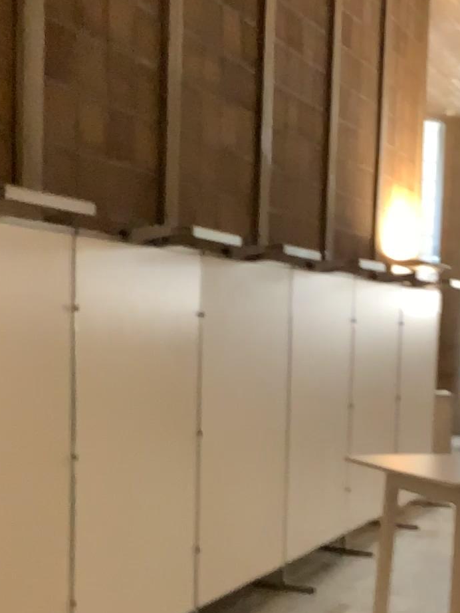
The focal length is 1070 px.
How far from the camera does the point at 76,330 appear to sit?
4.27 m

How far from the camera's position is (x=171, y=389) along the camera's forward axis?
4.90 m

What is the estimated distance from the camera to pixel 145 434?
474 centimetres

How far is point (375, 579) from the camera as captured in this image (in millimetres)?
3088

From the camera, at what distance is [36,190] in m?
4.37

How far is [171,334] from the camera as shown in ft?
16.1
